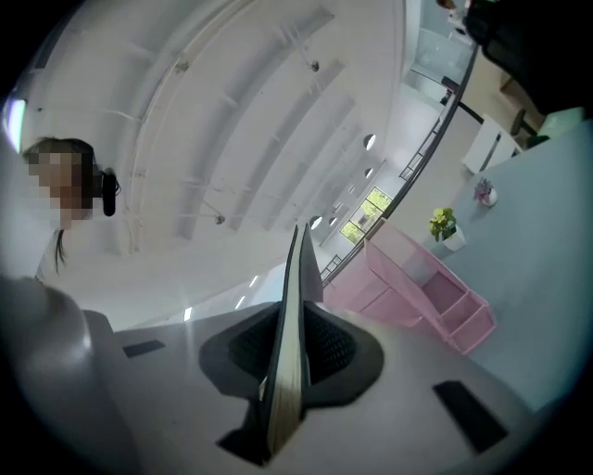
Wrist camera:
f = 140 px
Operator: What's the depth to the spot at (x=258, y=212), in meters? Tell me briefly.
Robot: Looks like 4.25 meters.
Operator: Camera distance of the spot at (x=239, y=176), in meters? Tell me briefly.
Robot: 2.89 meters.
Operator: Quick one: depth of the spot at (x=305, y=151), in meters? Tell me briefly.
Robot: Roughly 3.83 meters from the viewpoint.
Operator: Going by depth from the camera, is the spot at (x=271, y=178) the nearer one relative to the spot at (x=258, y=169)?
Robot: no
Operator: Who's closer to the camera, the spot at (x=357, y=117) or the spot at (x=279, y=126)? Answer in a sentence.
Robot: The spot at (x=279, y=126) is closer to the camera.
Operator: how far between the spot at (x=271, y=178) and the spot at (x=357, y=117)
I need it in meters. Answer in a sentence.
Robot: My estimate is 3.53 meters.
